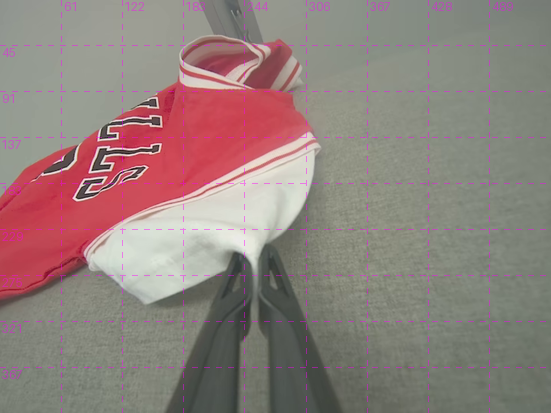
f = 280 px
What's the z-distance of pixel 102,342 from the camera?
137 mm.

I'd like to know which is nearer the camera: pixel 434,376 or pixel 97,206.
Pixel 434,376.

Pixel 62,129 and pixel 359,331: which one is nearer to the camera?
Pixel 359,331.

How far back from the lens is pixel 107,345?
135 mm.

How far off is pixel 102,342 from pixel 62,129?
653 mm.

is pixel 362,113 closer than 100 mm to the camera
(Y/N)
N.

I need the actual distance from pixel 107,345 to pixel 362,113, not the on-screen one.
208 mm.

